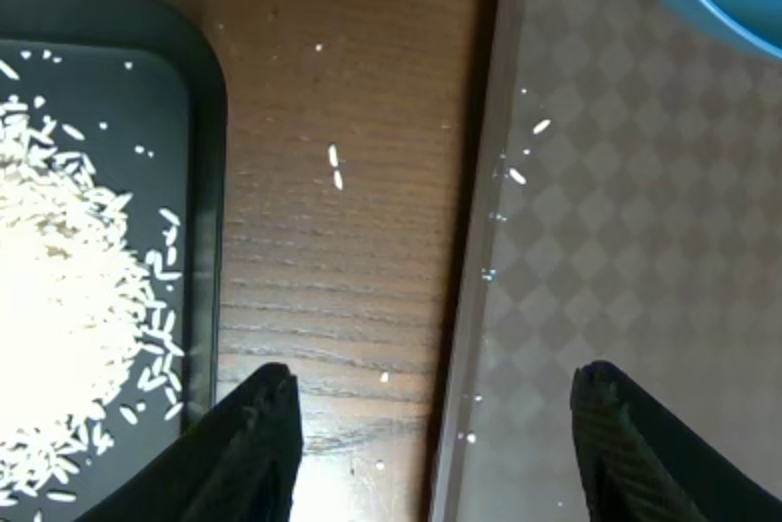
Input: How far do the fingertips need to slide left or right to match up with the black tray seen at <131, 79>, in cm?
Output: My estimate is 8.4 centimetres to the left.
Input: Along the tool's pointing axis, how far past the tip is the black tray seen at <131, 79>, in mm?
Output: About 105 millimetres.
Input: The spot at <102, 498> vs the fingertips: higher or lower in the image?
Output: In the image, the spot at <102, 498> appears lower than the fingertips.
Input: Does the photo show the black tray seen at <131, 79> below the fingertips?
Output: No.
